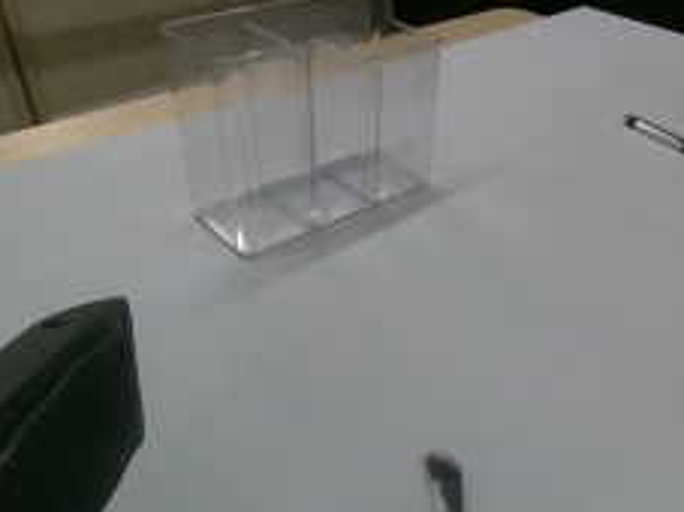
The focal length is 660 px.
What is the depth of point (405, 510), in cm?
21.6
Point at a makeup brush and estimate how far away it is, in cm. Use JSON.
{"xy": [444, 468], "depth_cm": 23.0}
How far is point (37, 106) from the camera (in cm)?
142.5
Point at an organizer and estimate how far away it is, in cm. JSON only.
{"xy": [302, 73], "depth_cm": 28.7}
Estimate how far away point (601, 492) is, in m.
0.22
